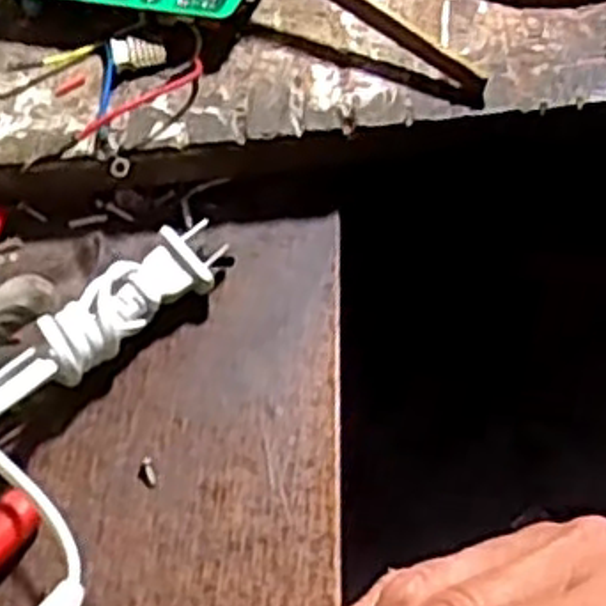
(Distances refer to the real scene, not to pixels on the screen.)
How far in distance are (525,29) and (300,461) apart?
0.193 metres

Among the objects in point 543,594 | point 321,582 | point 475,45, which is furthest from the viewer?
point 475,45

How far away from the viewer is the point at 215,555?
338 millimetres

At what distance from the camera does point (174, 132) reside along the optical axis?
401 mm

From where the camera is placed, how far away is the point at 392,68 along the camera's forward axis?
1.336 feet

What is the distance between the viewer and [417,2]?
427 mm

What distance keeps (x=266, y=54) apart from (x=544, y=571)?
0.752 feet

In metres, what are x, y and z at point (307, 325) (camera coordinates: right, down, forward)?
(0.002, 0.008, 0.383)

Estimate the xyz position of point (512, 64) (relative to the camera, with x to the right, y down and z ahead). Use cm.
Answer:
(8.2, -9.3, 40.2)

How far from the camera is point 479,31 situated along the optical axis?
41.4 centimetres

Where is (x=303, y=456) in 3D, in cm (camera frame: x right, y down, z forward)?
(0.0, 5.0, 35.3)

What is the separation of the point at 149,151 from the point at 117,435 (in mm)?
107

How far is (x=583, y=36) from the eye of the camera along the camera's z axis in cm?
40.4

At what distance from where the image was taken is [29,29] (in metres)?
0.446

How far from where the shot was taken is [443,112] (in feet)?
1.279

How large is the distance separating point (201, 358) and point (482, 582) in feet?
0.446

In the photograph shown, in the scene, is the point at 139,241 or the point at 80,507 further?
the point at 139,241

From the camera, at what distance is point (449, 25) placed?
41.7 centimetres

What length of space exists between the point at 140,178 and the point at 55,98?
48mm

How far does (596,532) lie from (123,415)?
0.534 ft

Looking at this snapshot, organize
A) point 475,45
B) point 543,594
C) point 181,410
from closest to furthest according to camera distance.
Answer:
1. point 543,594
2. point 181,410
3. point 475,45

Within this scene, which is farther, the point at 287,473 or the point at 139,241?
the point at 139,241

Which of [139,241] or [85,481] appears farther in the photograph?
[139,241]
